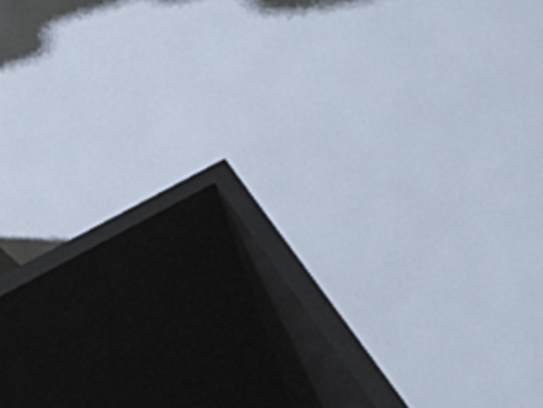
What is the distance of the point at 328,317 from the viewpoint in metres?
0.405

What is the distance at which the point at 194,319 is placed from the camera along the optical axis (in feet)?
1.559

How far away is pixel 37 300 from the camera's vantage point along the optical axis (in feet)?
1.443

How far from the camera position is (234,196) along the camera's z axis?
43.8 cm

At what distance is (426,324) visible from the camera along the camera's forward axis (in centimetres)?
60.9

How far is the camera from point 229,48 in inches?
28.76

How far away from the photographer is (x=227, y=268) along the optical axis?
1.535 ft

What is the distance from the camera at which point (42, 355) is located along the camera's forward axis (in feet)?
1.491
